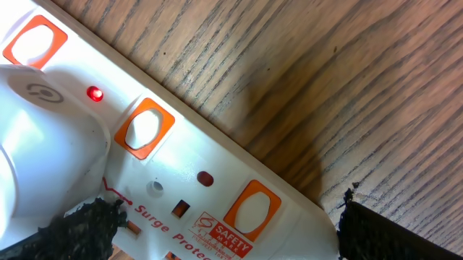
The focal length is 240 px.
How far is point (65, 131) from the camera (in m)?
0.068
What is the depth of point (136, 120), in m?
0.094
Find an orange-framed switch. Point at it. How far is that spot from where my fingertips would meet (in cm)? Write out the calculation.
Where the fingertips would meet: pixel (229, 215), depth: about 9.5 cm
Orange-framed switch: pixel (256, 191), depth: about 9.6 cm
Ahead = object depth - fingertip depth = 9.6 - 9.5 = 0.1 cm
Right of the fingertips: about 1.1 cm
Down from the fingertips: about -1.0 cm
Total distance = sqrt(ahead^2 + right^2 + down^2) = sqrt(0.1^2 + 1.1^2 + (-1.0)^2) = 1.5 cm
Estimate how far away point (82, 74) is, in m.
0.093
